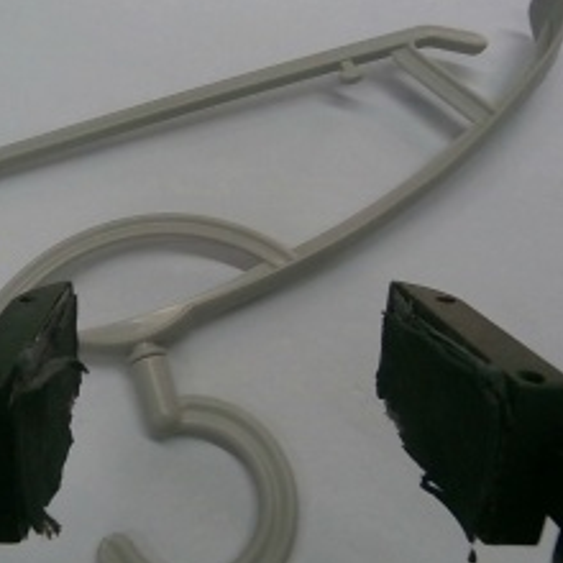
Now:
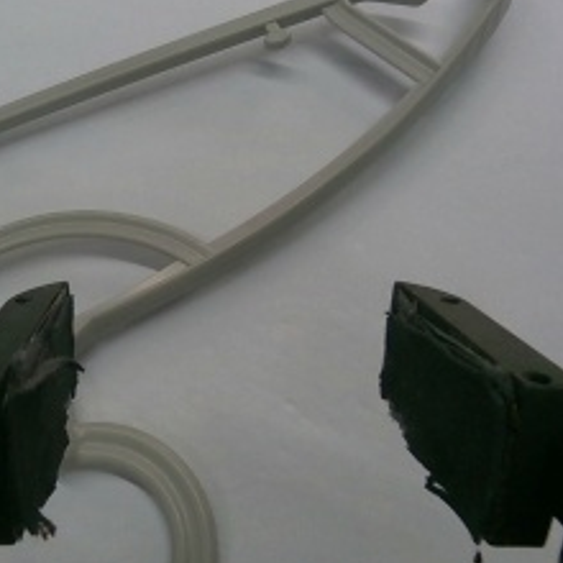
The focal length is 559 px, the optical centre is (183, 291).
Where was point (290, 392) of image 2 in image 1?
[359, 381]
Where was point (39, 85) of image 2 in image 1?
[134, 99]
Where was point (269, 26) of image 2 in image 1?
[344, 64]
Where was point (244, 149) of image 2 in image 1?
[319, 170]
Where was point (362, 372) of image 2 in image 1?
hidden
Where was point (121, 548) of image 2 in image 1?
[214, 503]
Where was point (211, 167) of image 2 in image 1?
[289, 184]
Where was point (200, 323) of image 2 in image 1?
[282, 318]
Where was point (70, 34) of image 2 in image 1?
[161, 55]
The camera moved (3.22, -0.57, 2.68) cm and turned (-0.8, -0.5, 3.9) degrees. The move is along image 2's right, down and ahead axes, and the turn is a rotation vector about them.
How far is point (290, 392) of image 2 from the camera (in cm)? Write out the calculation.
Same point in image 1: (359, 381)
Lens distortion: small
Corrected for the turn = (359, 381) rotated by (0.8, 0.5, -3.9) degrees = (369, 361)
Disparity in x = 369 - 290 = 79 px
Pixels from centre = 369 - 183 = 186 px
Depth = (focal length * move right - pixels from centre * move ahead) / disparity = (559 * 3.22 - 186 * 2.68) / 79 = (1799.98 - 498.48) / 79 = 1301.5 / 79 = 16.5 cm
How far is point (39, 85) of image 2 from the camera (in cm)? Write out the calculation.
Same point in image 1: (134, 99)
Lens distortion: small
Corrected for the turn = (134, 99) rotated by (0.8, 0.5, -3.9) degrees = (125, 94)
Disparity in x = 125 - 39 = 86 px
Pixels from centre = 125 - 183 = -58 px
Depth = (focal length * move right - pixels from centre * move ahead) / disparity = (559 * 3.22 - (-58) * 2.68) / 86 = (1799.98 - (-155.44)) / 86 = 1955.42 / 86 = 22.7 cm
